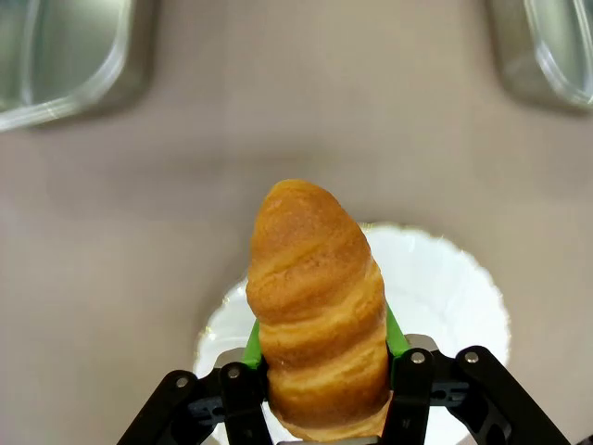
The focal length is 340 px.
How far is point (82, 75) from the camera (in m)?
0.166
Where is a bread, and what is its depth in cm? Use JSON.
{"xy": [316, 296], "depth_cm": 10.2}
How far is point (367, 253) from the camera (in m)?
0.112
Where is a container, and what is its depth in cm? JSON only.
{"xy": [75, 56], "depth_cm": 16.2}
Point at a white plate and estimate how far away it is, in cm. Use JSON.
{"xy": [443, 297], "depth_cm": 19.6}
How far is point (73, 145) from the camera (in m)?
0.178
